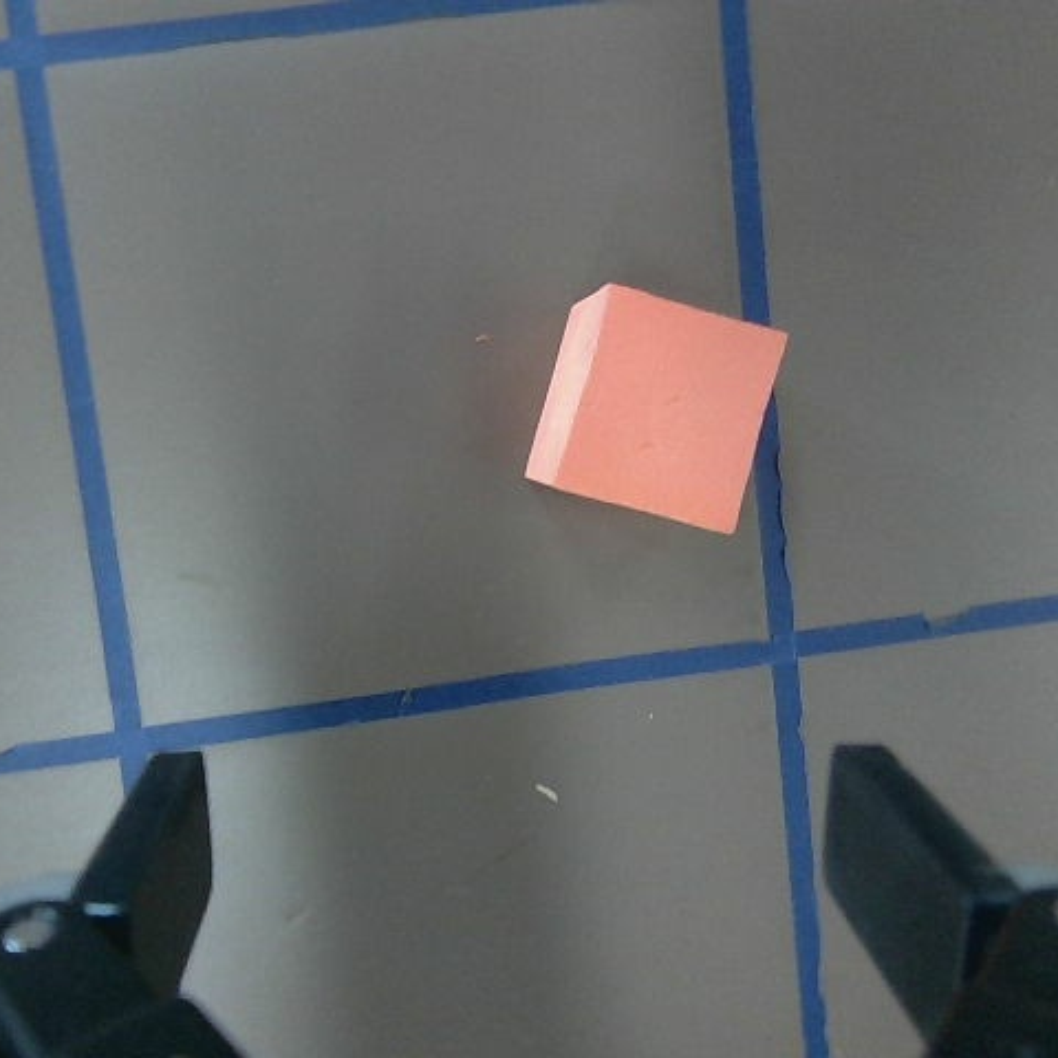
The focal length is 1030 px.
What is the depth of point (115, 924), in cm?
10.9
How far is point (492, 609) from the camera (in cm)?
37.6
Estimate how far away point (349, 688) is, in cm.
37.5
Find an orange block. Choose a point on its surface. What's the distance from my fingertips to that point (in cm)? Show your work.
Where the fingertips would meet: pixel (514, 775), depth ~ 15.9 cm
Orange block: pixel (660, 384), depth ~ 31.1 cm
Forward = object depth - fingertip depth = 31.1 - 15.9 = 15.2 cm
Right of the fingertips ~ 5.5 cm
Down from the fingertips ~ -8.1 cm
Total distance = sqrt(forward**2 + right**2 + down**2) = sqrt(15.2**2 + 5.5**2 + (-8.1)**2) = 18.1 cm
